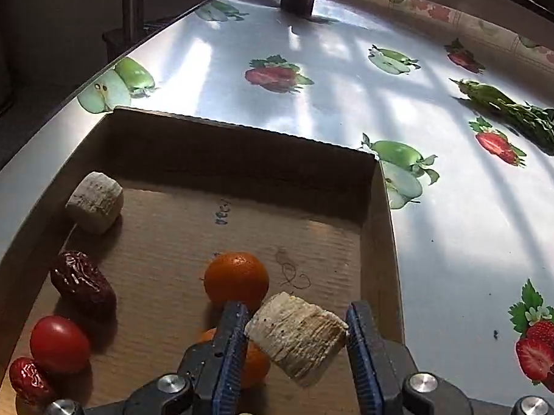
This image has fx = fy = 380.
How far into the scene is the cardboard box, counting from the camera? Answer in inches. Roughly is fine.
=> About 9 inches.
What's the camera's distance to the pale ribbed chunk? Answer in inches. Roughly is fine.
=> About 4 inches.
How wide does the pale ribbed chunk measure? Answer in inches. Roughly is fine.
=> About 1 inch.
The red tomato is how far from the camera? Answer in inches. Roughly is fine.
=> About 6 inches.
